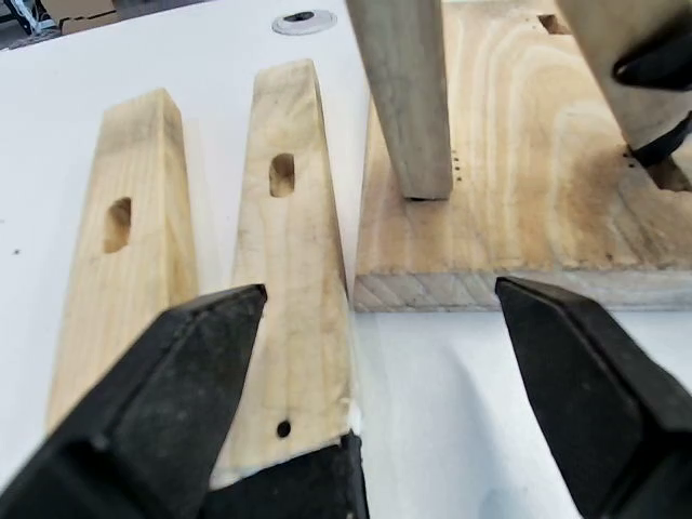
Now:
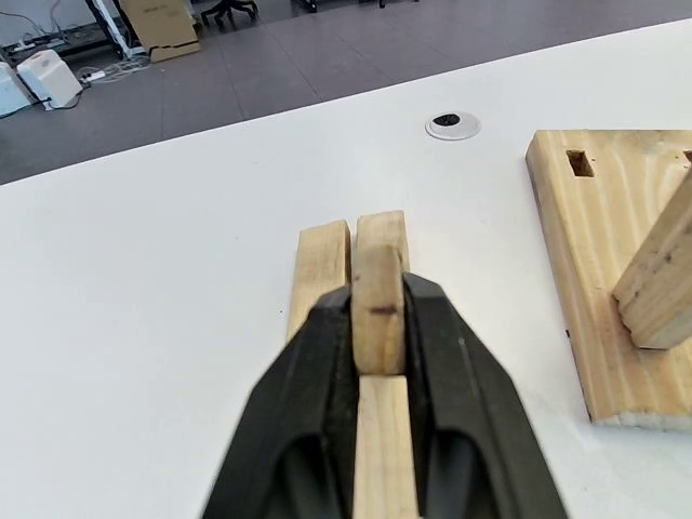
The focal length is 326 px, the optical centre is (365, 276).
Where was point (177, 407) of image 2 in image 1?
out of view
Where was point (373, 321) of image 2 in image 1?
moved
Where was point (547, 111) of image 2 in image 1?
hidden
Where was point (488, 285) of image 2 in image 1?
hidden
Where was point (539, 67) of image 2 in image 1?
out of view
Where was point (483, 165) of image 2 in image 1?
[325, 56]
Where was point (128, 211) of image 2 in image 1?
out of view
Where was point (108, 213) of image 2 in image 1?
out of view
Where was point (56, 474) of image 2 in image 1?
out of view
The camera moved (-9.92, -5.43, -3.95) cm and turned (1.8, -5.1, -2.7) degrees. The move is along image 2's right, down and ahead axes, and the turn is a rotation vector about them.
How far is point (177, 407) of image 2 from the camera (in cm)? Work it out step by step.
Match in image 1: out of view, so can't triangulate
Depth ≈ 17.8 cm
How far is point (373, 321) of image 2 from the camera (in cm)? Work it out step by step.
Match in image 1: it moved, so can't triangulate
Depth ≈ 7.4 cm
